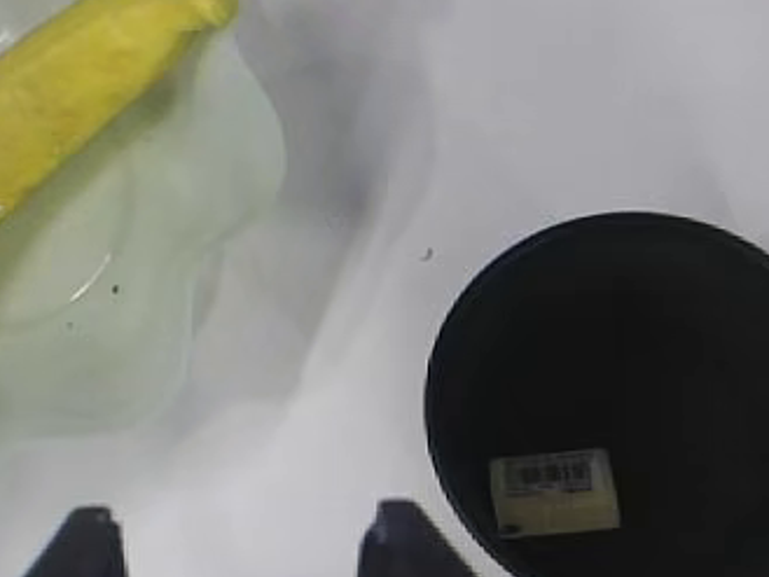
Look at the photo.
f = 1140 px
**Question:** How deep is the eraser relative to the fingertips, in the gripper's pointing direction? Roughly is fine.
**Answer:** 0.16m.

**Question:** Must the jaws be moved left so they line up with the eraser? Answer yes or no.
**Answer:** No.

